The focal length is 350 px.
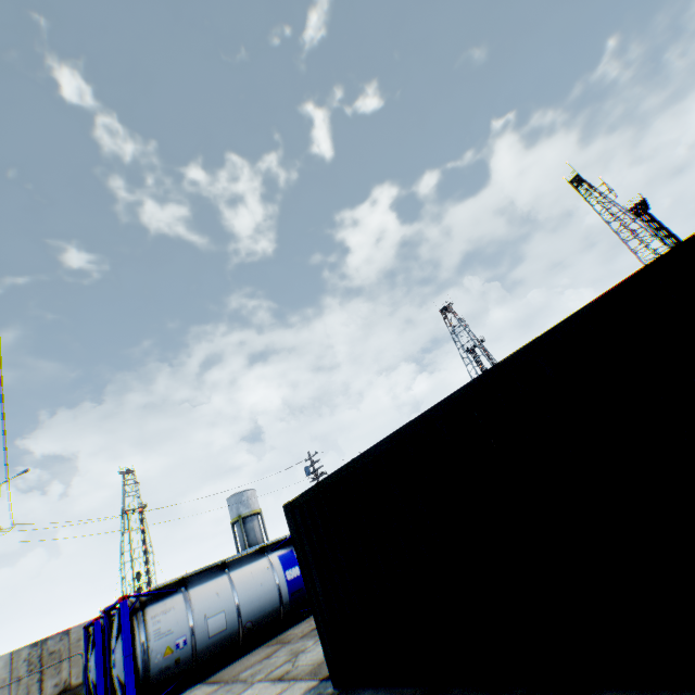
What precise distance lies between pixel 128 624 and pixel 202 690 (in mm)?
2822

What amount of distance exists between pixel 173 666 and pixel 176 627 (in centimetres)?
93

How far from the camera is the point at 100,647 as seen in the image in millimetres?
13062

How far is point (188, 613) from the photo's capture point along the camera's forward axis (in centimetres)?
1116

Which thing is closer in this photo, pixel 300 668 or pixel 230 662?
pixel 300 668

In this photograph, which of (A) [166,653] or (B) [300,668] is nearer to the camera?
(B) [300,668]

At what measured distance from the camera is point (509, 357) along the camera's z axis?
3.96 meters

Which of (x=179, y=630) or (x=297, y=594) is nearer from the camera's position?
(x=179, y=630)

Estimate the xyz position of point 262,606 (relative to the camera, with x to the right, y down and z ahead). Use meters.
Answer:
(-3.06, 9.29, 12.46)

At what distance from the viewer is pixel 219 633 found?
11.4 meters

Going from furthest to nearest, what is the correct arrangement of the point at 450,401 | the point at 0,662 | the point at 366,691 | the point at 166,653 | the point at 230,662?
the point at 0,662
the point at 230,662
the point at 166,653
the point at 366,691
the point at 450,401

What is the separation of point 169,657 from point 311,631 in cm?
422

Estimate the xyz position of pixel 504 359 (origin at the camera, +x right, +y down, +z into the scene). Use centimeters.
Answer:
(181, 14, 400)

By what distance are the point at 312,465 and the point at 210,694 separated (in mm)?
23314

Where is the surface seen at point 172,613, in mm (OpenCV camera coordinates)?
(-5528, 8369, 10953)

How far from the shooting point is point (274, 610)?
41.6 feet

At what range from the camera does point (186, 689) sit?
1052 cm

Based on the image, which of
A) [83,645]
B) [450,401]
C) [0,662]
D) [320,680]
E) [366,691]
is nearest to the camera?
[450,401]

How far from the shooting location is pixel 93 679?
1318 centimetres

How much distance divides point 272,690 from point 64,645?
22.4 metres

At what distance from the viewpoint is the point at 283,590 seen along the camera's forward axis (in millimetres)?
13148

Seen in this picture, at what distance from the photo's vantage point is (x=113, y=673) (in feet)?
35.3

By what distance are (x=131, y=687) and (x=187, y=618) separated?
1874 mm
